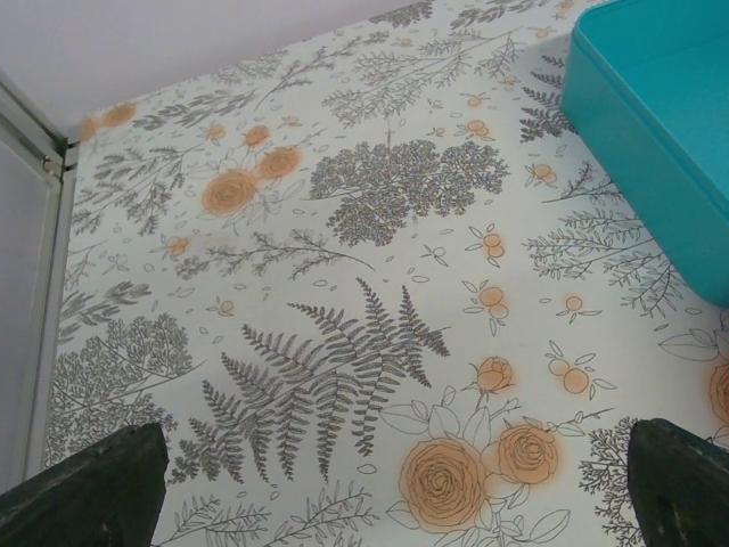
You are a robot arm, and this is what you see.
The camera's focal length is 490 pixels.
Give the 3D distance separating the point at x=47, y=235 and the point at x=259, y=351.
about 24.8cm

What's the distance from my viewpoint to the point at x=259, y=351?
about 27.9cm

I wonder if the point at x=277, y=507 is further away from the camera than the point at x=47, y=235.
no

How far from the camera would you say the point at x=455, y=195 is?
about 30.7cm

